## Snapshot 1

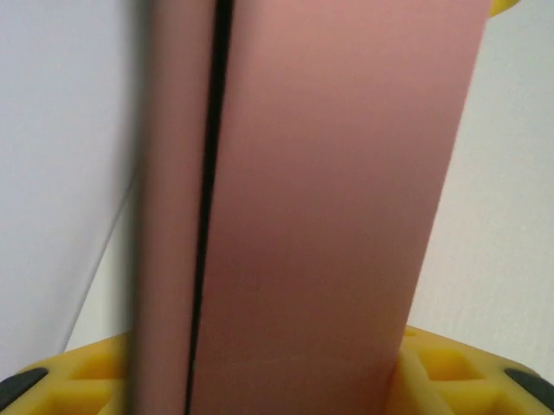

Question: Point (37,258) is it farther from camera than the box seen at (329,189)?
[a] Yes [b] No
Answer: a

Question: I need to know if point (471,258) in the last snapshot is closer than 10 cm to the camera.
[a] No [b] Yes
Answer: a

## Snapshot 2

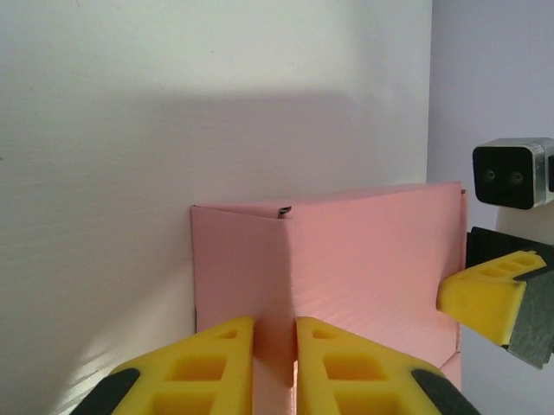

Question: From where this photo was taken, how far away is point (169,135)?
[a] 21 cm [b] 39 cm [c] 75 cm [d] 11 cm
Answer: d

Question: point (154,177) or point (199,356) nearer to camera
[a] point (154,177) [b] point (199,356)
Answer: b

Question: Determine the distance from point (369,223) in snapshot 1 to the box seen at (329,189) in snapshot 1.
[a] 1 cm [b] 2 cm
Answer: a

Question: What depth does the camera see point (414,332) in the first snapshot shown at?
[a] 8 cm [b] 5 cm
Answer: a

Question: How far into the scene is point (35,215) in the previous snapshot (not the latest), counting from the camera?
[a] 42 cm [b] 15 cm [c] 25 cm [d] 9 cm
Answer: a

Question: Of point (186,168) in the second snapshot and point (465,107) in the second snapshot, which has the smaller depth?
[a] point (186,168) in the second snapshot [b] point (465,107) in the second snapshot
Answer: a

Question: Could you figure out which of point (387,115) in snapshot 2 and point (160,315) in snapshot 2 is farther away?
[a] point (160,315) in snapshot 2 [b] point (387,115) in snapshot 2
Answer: b

